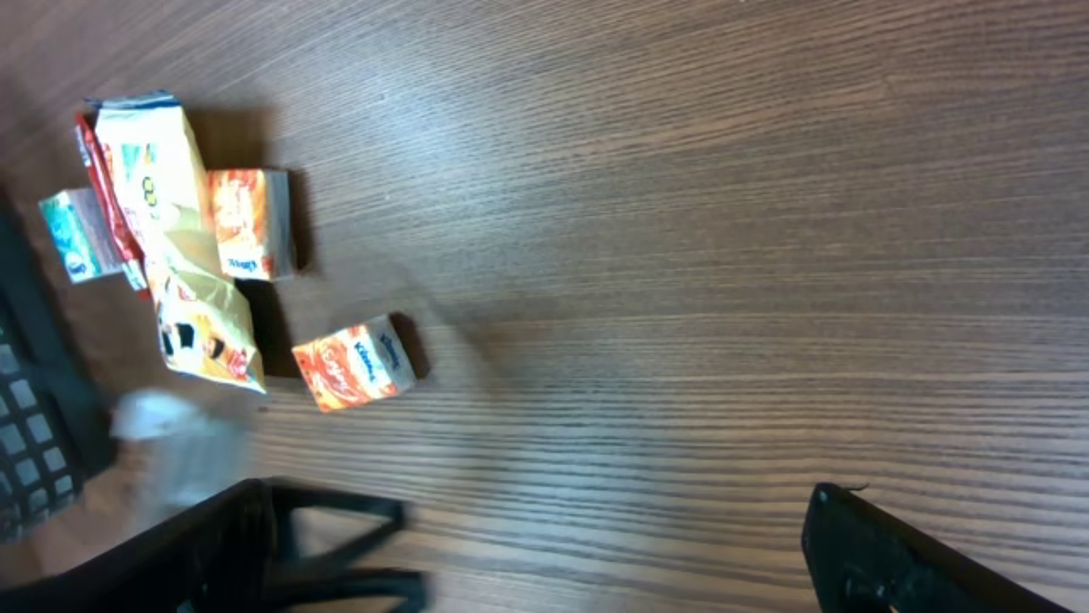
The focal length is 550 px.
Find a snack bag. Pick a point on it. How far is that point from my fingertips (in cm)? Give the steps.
Where the fingertips would meet: pixel (538, 508), depth ≈ 9.5 cm
Snack bag: pixel (353, 363), depth ≈ 35.8 cm
Forward = object depth − fingertip depth = 35.8 − 9.5 = 26.3 cm
Right of the fingertips ≈ -12.1 cm
Down from the fingertips ≈ 0.3 cm
Distance = √(forward² + right² + down²) = √(26.3² + (-12.1)² + 0.3²) = 29.0 cm
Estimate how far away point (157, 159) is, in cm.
34.5
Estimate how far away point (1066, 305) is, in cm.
22.4
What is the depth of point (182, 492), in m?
0.547
